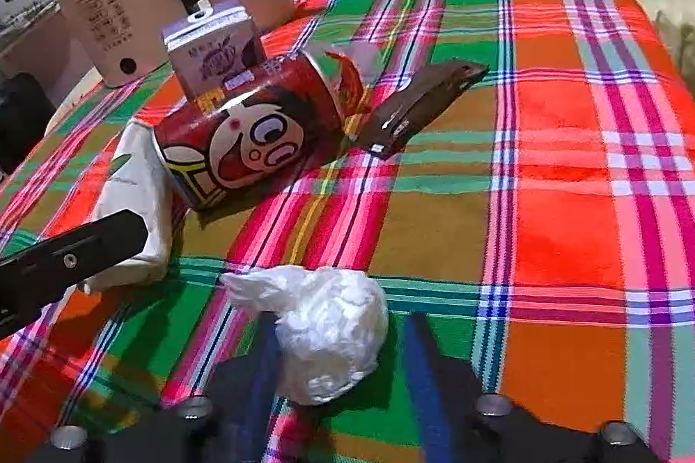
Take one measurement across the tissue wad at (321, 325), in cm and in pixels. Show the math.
True span ~ 3.9 cm
Endpoints: (290, 265), (353, 386)
Span in the image = sqrt((353 - 290)**2 + (386 - 265)**2) = 136 px
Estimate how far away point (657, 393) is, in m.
0.093
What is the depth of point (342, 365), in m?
0.110
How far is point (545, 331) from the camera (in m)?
0.121
